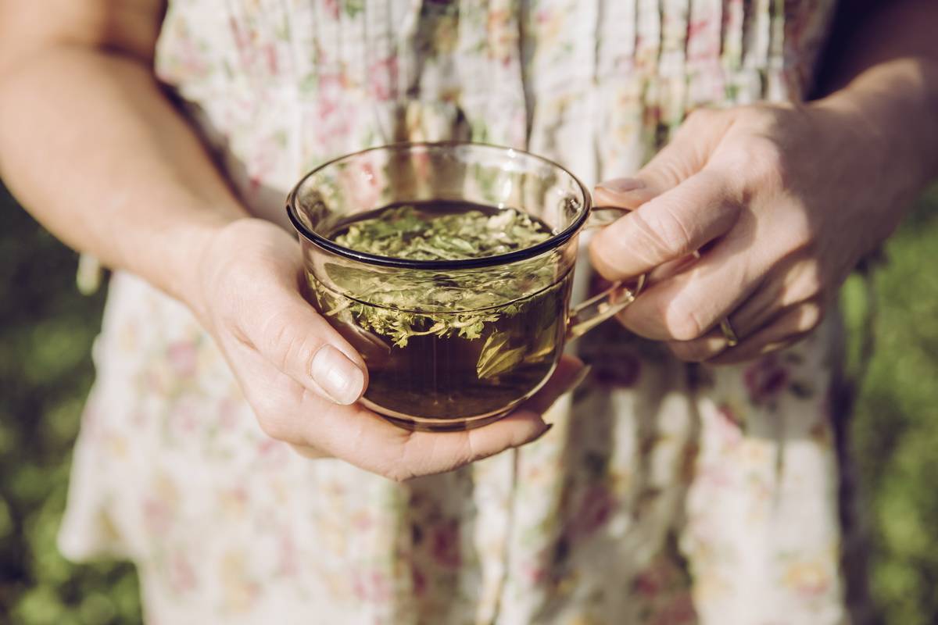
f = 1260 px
Between the spot at [734, 527] and the glass teacup at [450, 303], which is nearer the lens? The glass teacup at [450, 303]
How far apart are the spot at [375, 68] and the glass teacup at [450, 303] in real space, point to point in centimetres? Approximately 12.5 centimeters
is the spot at [72, 4] closer than 30 centimeters to the camera No
Estimate the true distance between the spot at [538, 110] and the spot at [72, 4]. (Unit: centimetres) Approximately 18.3 centimeters
Tell me how far into the scene the spot at [538, 110] sits, measured from the camera. (Unit: centimetres) Approximately 46.0 centimeters
